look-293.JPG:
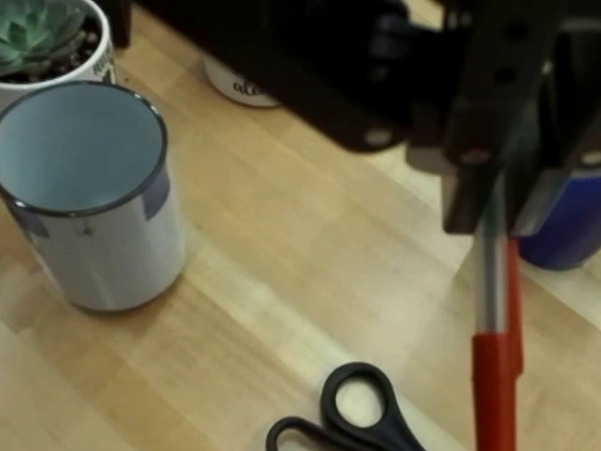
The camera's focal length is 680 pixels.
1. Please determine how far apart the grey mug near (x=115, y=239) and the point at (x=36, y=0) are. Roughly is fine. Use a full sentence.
As the crow flies, the grey mug near (x=115, y=239) to the point at (x=36, y=0) is 162 mm.
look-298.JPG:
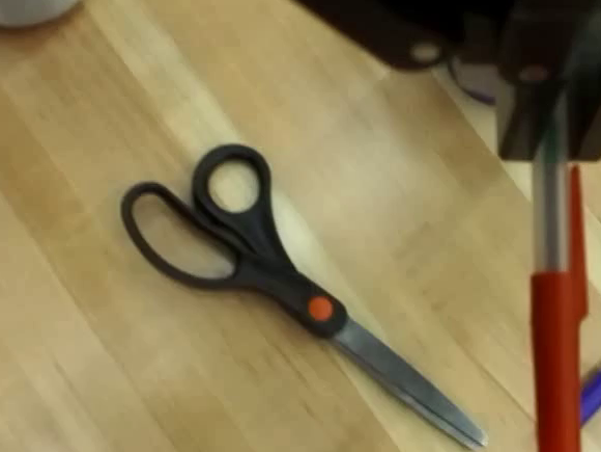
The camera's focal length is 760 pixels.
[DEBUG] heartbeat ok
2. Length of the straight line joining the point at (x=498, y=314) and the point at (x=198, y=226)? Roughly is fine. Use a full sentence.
The straight-line distance between the point at (x=498, y=314) and the point at (x=198, y=226) is 149 mm.
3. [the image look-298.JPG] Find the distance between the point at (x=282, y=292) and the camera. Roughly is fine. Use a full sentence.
The point at (x=282, y=292) sits 346 mm from the camera.
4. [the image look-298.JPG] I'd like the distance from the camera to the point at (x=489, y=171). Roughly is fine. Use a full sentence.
Seen from the camera, the point at (x=489, y=171) lies at a depth of 372 mm.
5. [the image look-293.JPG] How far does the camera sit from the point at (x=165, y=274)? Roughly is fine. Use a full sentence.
By my estimate, the point at (x=165, y=274) is 370 mm from the camera.
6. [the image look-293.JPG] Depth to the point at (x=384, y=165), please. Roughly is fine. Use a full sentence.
Seen from the camera, the point at (x=384, y=165) lies at a depth of 451 mm.
